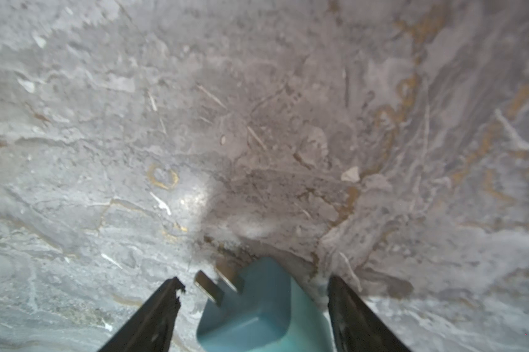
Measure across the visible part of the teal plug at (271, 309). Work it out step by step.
Real span ≈ 5.2 cm
Opposite edges: (204, 309), (317, 309)
Span in the image = 317 - 204 = 113 px
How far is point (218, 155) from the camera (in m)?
0.081
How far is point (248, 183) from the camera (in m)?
0.083
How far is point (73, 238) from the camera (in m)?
0.116
